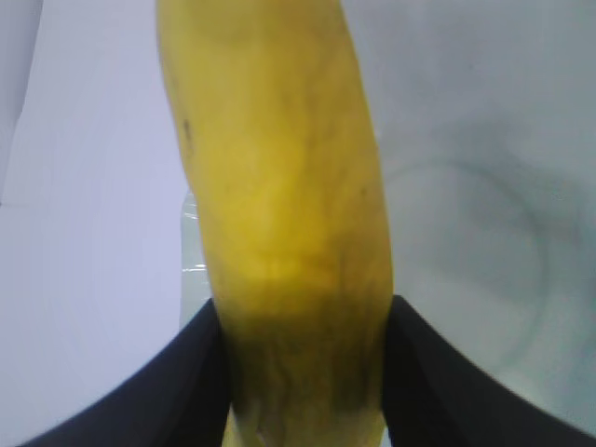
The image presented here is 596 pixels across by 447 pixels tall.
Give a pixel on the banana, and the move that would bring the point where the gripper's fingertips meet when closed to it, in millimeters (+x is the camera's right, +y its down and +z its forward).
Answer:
[279, 213], offset (-6, -31, -40)

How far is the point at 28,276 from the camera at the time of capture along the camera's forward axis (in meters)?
0.52

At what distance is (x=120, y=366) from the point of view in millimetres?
348

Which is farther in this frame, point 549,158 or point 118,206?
point 118,206

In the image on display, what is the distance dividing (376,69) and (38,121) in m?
0.50

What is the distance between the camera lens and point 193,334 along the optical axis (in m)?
0.10

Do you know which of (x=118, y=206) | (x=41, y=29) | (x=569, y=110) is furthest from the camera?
(x=41, y=29)

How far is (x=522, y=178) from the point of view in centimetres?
15.6

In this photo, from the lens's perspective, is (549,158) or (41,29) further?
(41,29)

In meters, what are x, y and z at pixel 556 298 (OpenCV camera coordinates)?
(0.082, 0.029, 0.148)

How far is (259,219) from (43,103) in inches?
22.22

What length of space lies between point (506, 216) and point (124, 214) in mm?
299

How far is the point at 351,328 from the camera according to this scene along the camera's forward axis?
0.299 ft

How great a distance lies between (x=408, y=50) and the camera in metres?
0.19

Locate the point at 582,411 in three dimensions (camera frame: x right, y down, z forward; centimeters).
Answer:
(8.7, 6.2, 14.1)

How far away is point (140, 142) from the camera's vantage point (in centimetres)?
36.5

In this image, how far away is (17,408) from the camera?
19.70 inches

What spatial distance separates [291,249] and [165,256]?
0.26m
